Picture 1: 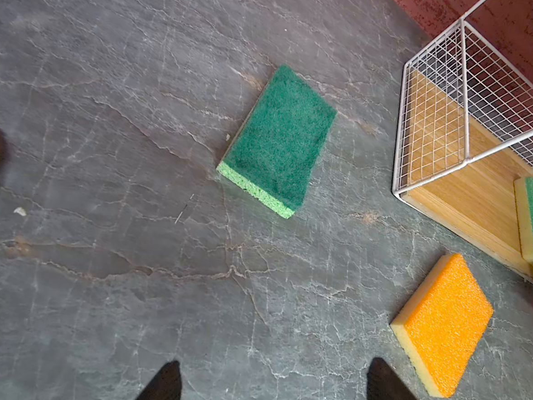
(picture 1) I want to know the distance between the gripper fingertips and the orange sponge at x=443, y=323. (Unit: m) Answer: Roughly 0.248 metres
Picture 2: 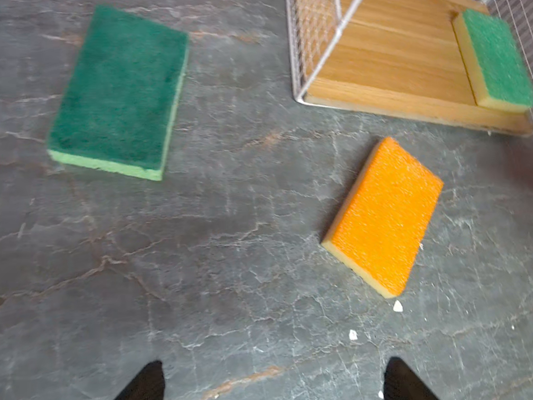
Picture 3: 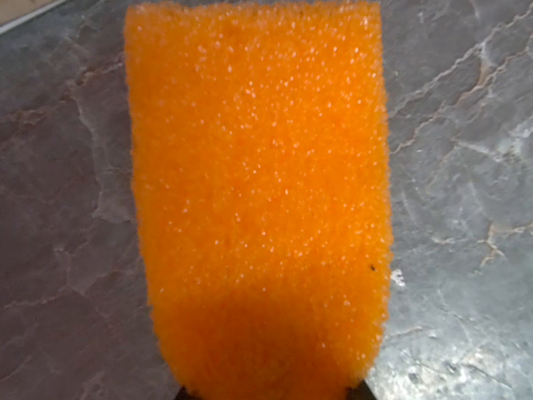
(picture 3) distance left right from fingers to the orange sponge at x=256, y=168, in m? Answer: Left: 0.004 metres
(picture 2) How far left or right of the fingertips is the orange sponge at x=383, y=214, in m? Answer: Right: 0.093 metres
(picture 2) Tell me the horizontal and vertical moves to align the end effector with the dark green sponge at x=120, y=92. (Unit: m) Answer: Left: 0.105 metres, then up: 0.056 metres
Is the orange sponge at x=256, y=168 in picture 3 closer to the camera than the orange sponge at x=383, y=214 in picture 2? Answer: Yep
